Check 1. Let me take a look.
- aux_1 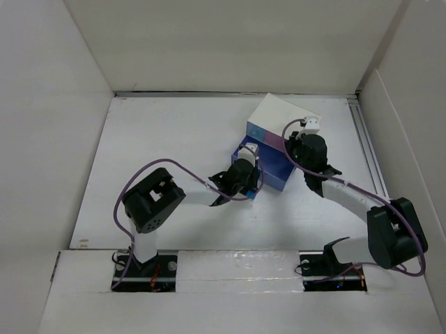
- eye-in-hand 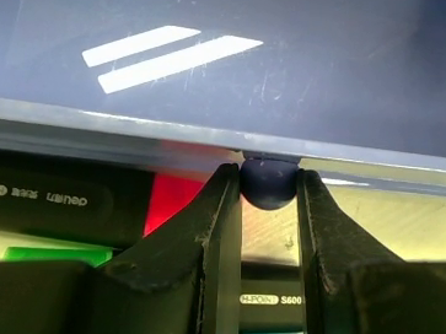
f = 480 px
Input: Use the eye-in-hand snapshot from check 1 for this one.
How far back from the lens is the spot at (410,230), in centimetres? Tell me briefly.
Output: It's about 20 cm away.
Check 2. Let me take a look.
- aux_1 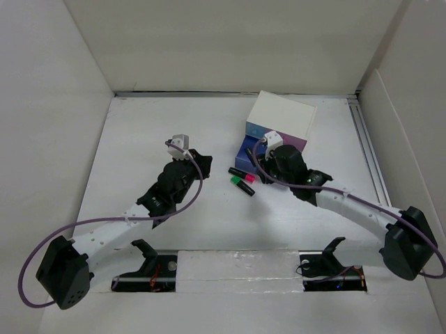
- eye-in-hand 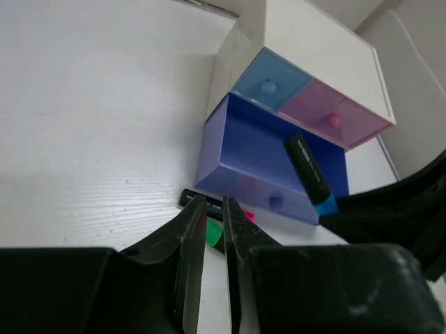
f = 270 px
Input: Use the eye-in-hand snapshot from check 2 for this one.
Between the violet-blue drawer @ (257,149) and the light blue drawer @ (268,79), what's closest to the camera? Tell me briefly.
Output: The nearer one is the light blue drawer.
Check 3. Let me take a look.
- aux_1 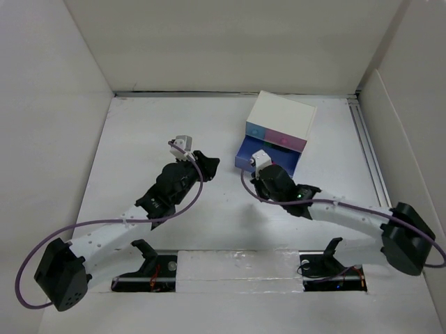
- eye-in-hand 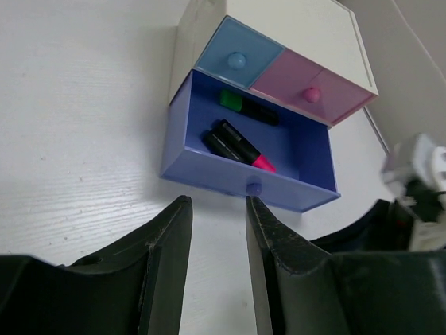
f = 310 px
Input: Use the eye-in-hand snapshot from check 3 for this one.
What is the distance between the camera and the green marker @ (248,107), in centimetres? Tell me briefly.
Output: Estimated at 48 cm.
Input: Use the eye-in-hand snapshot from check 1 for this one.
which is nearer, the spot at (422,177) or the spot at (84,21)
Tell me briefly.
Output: The spot at (422,177) is closer to the camera.
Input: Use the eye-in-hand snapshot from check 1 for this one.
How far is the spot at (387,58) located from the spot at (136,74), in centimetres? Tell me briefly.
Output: It's about 11 cm.
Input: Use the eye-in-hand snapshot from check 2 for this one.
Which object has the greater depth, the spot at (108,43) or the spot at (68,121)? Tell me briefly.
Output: The spot at (108,43) is the more distant one.
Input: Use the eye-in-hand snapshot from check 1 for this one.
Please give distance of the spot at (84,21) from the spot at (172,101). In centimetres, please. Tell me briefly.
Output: Straight line: 4 cm.
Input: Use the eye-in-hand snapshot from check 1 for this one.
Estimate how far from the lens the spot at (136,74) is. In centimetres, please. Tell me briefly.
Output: About 18 cm from the camera.
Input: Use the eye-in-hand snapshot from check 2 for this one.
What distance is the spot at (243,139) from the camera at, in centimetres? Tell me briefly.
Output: Depth: 45 cm.
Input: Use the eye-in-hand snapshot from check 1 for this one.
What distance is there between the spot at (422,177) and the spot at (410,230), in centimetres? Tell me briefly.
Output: It comes to 8 cm.
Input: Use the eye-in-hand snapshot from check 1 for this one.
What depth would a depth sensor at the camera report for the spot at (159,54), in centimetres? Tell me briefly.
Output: 18 cm, roughly.
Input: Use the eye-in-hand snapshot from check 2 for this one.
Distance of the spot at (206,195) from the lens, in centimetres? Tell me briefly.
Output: 37 cm, roughly.
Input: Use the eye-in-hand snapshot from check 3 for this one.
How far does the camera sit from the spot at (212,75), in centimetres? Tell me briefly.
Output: Around 37 cm.
